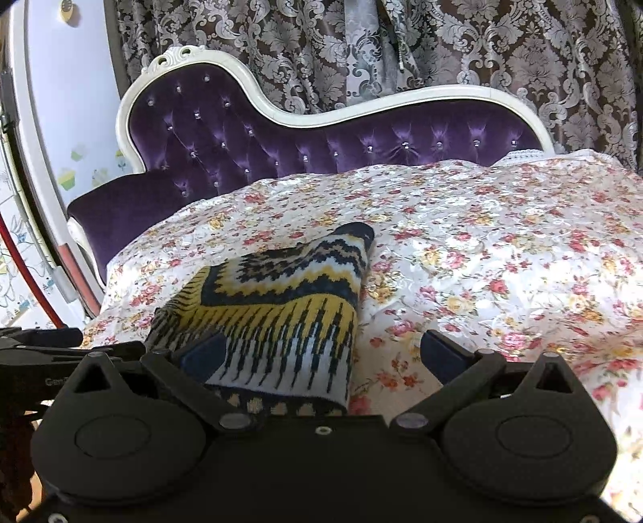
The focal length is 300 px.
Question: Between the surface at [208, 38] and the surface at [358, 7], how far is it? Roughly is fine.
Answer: approx. 20 inches

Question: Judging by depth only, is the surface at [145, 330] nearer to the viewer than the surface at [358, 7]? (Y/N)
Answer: Y

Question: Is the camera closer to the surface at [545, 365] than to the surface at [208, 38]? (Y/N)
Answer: Y

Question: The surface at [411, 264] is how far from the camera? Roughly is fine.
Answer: approx. 13 inches

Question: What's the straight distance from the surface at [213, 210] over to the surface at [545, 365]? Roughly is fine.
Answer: approx. 29 inches

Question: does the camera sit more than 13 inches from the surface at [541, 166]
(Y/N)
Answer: Y

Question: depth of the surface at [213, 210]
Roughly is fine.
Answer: approx. 27 inches

